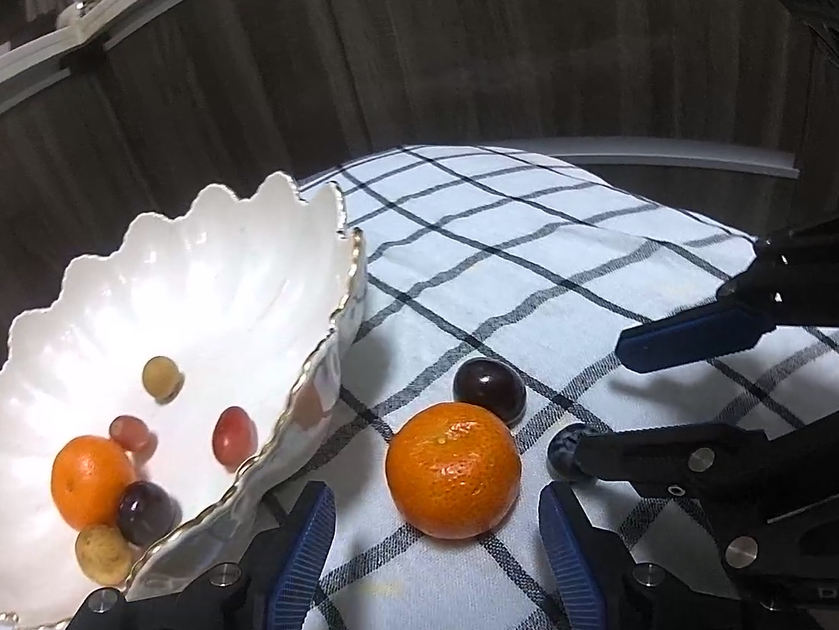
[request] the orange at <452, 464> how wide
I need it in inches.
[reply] 1.6 inches
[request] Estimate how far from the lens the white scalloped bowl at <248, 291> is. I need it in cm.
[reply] 25.5 centimetres
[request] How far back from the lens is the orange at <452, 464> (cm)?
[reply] 12.8 centimetres
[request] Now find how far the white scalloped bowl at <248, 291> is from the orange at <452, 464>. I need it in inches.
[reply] 7.6 inches
